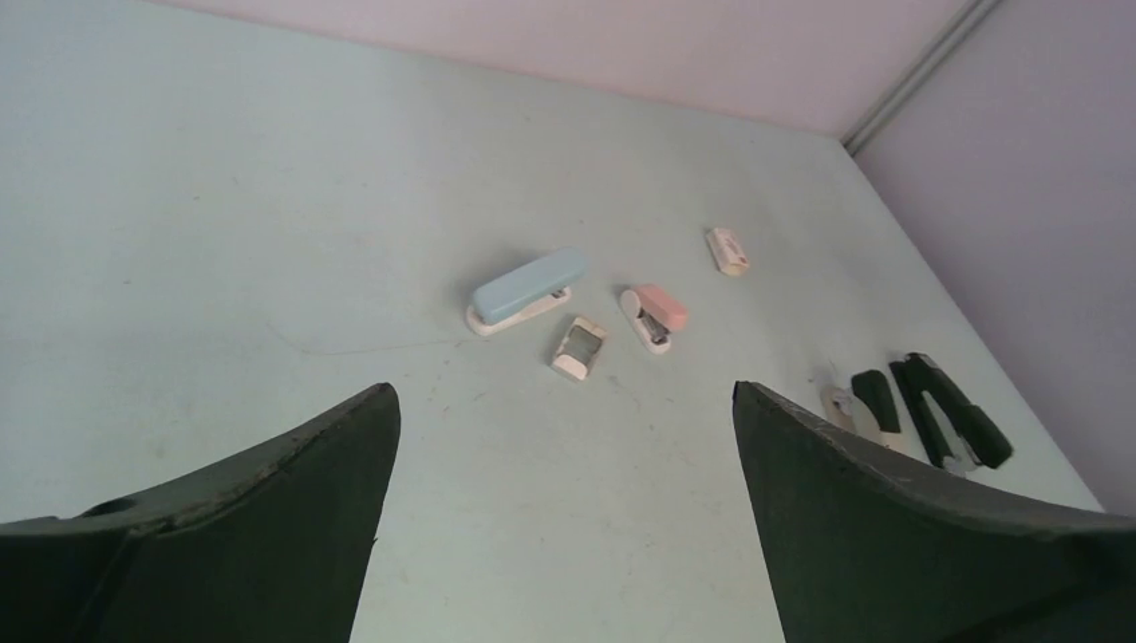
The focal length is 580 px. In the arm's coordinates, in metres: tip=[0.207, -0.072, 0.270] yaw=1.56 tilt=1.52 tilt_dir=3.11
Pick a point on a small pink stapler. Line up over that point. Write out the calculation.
Small pink stapler: pixel (657, 314)
Where the gripper would land: (408, 597)
Error right in the picture ≈ 0.178 m
Error up in the picture ≈ 0.243 m
Picture right, in the arm's axes = (cos(yaw), sin(yaw)) = (cos(1.56), sin(1.56)) = (0.011, 1.000)
Picture up, in the arm's axes = (-sin(yaw), cos(yaw)) = (-1.000, 0.011)
Move = error right * picture right + error up * picture up = 0.178 * (0.011, 1.000) + 0.243 * (-1.000, 0.011) = (-0.241, 0.181) m
Target = tip + move = (0.207, -0.072) + (-0.241, 0.181) = (-0.034, 0.109) m
Distance to move = sqrt((-0.241)^2 + 0.181^2) = 0.301 m
Lined up to begin with (within 0.02 m)? 0.301 >= 0.02, so no
